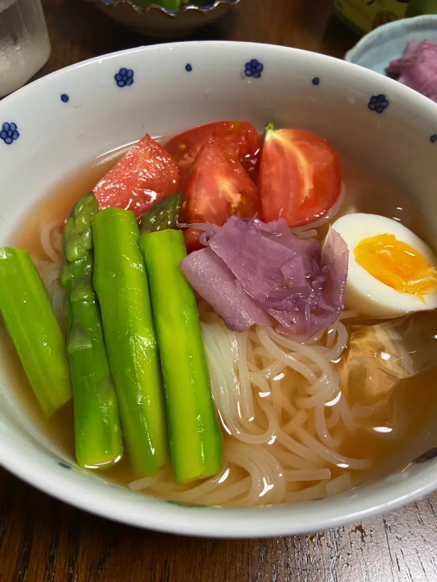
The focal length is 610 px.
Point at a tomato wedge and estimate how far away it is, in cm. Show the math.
Location: (216, 192)
Opposite edges: (190, 251), (231, 155)
Span in pixels = sqrt((231 - 190)^2 + (251 - 155)^2) = 104 px
Actual span ≈ 3.5 cm
Distance from the camera = focal length * actual span / span in pixels = 610 * 3.5 / 104 = 20.5 cm
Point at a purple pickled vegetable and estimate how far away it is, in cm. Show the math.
Location: (269, 275)
Opposite edges: (183, 260), (343, 289)
Span in pixels = sqrt((343 - 183)^2 + (289 - 260)^2) = 163 px
Actual span ≈ 4.9 cm
Distance from the camera = focal length * actual span / span in pixels = 610 * 4.9 / 163 = 18.3 cm
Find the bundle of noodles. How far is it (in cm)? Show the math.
Location: (271, 417)
Opposite edges: (252, 504), (291, 338)
Span in pixels = sqrt((291 - 252)^2 + (504 - 338)^2) = 171 px
Actual span ≈ 5.1 cm
Distance from the camera = focal length * actual span / span in pixels = 610 * 5.1 / 171 = 18.2 cm
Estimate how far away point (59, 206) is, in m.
0.215
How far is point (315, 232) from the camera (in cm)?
21.2
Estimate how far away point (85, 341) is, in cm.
16.5
